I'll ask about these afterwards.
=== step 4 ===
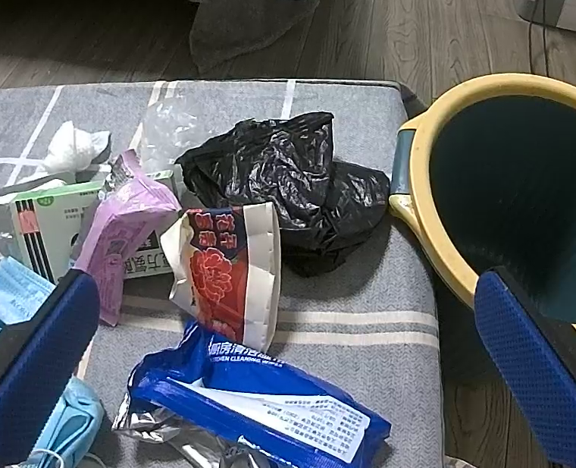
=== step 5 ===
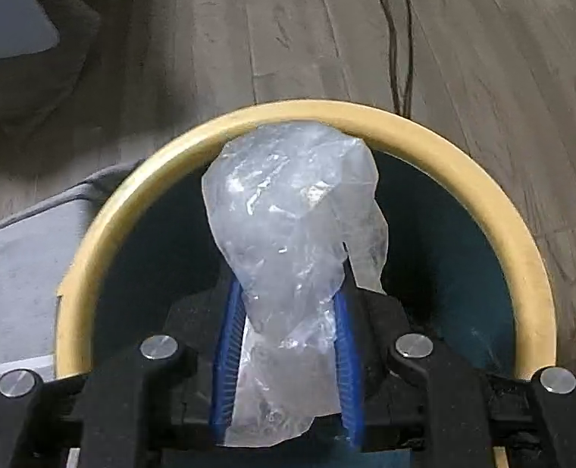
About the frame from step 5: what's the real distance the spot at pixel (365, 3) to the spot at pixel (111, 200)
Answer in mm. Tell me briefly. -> approx 495 millimetres
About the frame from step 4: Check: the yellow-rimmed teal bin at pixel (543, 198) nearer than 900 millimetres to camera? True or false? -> true
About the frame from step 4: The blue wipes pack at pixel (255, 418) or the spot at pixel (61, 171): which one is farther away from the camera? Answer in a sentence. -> The spot at pixel (61, 171) is deeper.
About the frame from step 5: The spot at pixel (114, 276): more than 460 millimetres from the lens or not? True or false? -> false
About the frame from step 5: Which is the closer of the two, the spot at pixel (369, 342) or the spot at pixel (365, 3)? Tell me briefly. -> Closer: the spot at pixel (369, 342)
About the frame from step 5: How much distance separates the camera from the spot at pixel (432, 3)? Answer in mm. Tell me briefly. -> Depth: 563 millimetres.
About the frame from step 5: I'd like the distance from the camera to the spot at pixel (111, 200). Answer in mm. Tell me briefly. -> Close to 260 millimetres.
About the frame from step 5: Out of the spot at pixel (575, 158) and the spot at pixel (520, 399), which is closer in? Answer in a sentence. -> That would be the spot at pixel (520, 399).
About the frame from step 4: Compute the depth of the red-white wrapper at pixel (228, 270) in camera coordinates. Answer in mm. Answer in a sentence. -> I'd estimate 290 millimetres.
